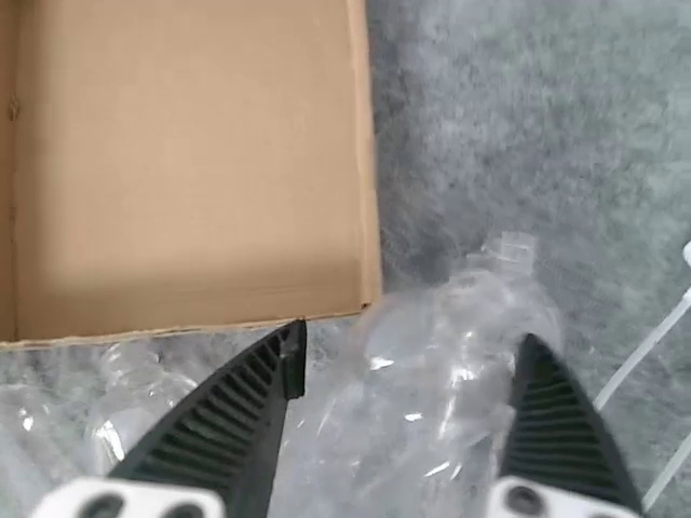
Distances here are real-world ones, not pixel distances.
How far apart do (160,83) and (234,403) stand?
163mm

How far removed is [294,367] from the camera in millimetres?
119

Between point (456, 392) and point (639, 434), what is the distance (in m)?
0.066

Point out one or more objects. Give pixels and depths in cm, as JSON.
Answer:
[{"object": "bottle", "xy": [454, 378], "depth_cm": 18.1}]

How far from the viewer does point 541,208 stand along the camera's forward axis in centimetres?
18.8

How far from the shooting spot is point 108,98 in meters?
0.211

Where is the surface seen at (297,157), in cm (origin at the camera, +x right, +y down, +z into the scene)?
(-2.4, -4.3, 20.1)

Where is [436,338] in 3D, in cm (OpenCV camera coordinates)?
(3.0, 2.9, 18.3)

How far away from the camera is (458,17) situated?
20.0 centimetres

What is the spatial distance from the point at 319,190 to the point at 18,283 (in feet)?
0.433

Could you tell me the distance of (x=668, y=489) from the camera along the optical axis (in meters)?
0.173

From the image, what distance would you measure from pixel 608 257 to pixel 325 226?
0.108m

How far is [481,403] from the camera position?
179 millimetres

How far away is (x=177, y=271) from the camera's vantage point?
0.660 feet

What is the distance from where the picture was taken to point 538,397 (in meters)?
0.106
